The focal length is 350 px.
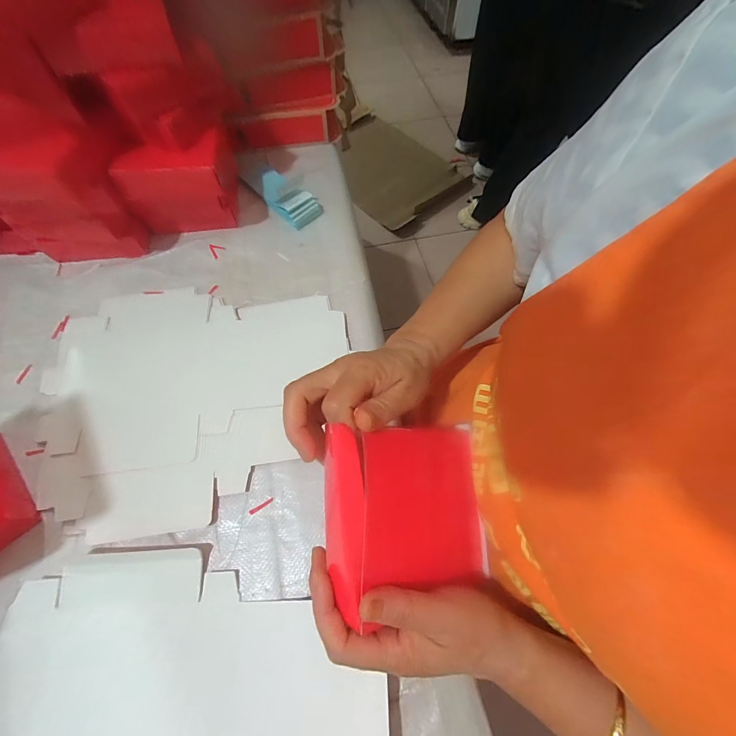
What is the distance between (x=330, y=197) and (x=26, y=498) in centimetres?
55.5

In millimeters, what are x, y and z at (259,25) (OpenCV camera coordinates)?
(-161, -507, 512)

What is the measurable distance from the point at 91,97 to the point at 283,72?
30.4 cm

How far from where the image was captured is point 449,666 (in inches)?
8.73

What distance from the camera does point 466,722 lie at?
0.307 m

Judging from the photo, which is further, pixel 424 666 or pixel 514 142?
pixel 514 142

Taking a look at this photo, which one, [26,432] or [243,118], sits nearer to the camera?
[26,432]

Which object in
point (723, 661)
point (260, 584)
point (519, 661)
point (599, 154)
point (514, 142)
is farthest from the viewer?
point (514, 142)

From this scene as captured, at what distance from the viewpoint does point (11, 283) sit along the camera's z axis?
1.556 ft

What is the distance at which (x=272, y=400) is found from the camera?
0.412m

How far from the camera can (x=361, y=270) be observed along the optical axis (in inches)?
20.40

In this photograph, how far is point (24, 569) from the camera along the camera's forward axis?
33.4 centimetres

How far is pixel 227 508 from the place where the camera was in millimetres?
368

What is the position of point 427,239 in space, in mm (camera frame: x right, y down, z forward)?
(230, -502, 1346)

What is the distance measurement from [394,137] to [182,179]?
4.647 feet

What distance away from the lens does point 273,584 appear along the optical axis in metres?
0.339

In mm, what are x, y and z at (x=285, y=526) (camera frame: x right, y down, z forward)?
(-87, 168, 365)

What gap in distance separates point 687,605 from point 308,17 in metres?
0.719

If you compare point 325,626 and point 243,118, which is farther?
point 243,118

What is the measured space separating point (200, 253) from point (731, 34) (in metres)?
0.554

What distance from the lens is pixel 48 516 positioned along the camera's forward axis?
359 millimetres

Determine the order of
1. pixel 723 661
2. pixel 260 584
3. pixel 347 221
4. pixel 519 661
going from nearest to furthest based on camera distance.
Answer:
pixel 723 661 < pixel 519 661 < pixel 260 584 < pixel 347 221

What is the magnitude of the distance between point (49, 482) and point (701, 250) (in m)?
0.554
